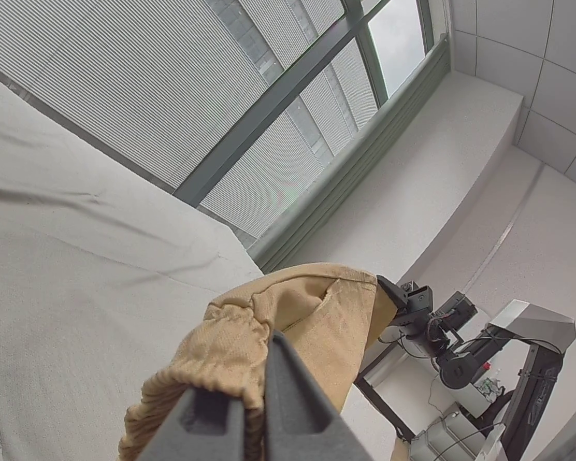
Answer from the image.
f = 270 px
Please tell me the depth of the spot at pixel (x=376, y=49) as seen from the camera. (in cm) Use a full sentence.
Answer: Looking through the camera, the spot at pixel (x=376, y=49) is about 171.8 centimetres away.
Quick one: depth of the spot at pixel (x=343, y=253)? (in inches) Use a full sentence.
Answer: The camera is separated from the spot at pixel (x=343, y=253) by 85.6 inches.
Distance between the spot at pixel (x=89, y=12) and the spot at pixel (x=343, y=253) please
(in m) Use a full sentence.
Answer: From the spot at pixel (x=89, y=12) to the spot at pixel (x=343, y=253) it is 2.191 metres.
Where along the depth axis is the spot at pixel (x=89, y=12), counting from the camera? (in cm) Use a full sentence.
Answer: From the lens, the spot at pixel (x=89, y=12) is about 64.6 centimetres away.
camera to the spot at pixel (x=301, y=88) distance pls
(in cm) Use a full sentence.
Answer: The estimated depth of the spot at pixel (x=301, y=88) from the camera is 142.5 centimetres.
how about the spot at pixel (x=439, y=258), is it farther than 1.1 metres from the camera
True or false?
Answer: True
